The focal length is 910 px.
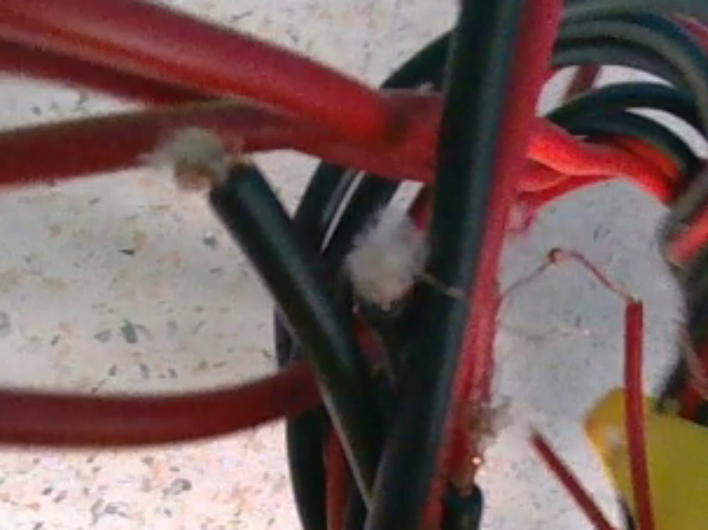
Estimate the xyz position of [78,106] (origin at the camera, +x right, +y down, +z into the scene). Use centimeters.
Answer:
(-4.9, -2.8, 16.6)

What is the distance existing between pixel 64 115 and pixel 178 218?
0.032 metres

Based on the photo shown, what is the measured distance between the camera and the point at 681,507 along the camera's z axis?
15.9 centimetres

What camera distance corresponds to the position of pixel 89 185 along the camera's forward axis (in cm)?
16.9

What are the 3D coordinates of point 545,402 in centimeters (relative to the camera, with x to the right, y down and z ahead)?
(6.7, 4.8, 31.4)

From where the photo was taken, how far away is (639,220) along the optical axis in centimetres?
34.6

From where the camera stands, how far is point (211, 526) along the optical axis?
0.670 feet

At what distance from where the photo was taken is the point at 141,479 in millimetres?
188

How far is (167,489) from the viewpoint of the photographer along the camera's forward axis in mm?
193

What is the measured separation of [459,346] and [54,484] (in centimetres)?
12.7

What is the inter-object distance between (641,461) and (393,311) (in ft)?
0.373

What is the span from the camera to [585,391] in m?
0.336

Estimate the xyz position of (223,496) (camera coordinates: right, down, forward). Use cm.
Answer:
(-3.0, 5.3, 20.5)

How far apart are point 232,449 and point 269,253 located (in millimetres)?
143

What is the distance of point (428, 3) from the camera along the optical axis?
0.769ft

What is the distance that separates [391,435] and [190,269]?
12.6 centimetres

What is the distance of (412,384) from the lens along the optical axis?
0.069m

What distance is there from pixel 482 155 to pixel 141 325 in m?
0.128
